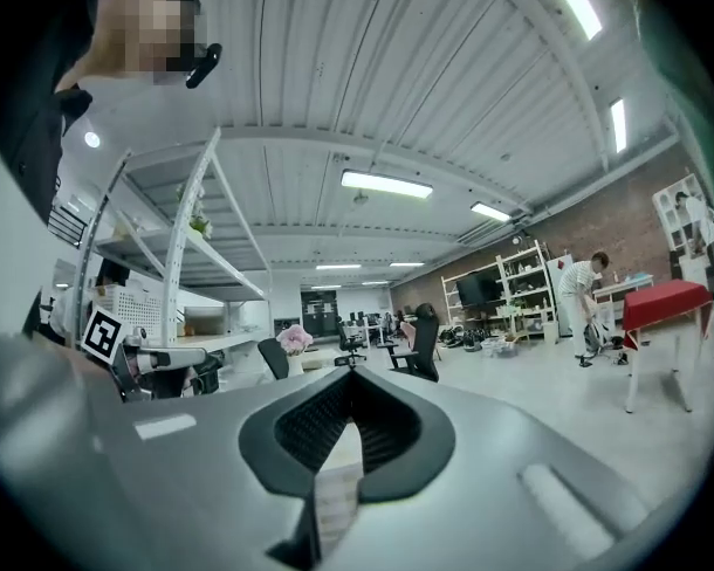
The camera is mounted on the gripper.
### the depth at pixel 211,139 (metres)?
About 0.52 m from the camera.

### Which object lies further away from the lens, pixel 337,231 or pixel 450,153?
Pixel 337,231 sits farther back.

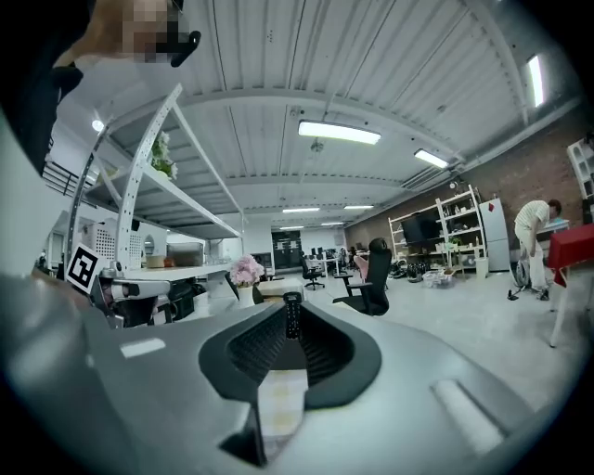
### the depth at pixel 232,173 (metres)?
About 2.77 m from the camera.

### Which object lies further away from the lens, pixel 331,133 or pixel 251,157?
Pixel 251,157 sits farther back.

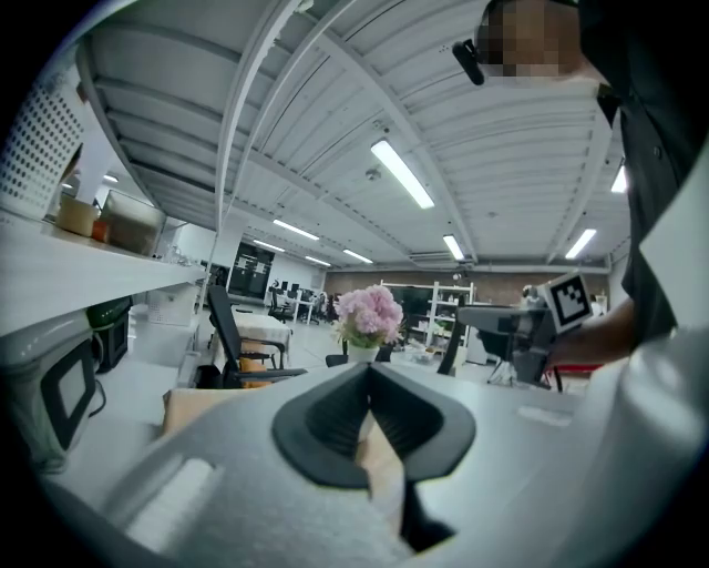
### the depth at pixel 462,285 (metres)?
About 4.23 m from the camera.

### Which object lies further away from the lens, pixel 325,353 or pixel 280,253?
Pixel 280,253 sits farther back.

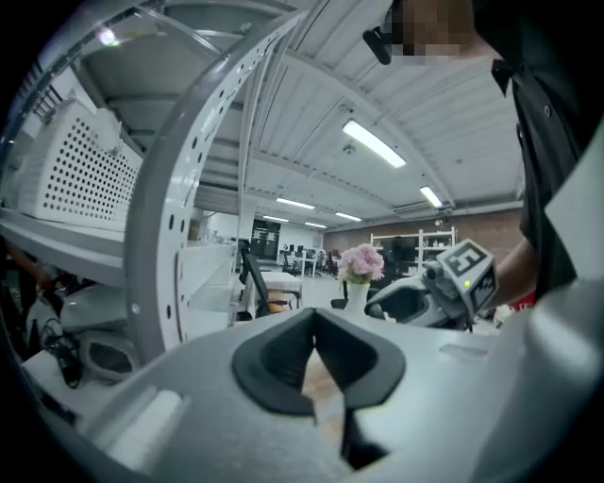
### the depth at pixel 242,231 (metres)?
About 4.41 m from the camera.

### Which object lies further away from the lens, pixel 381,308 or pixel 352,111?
Pixel 352,111 sits farther back.

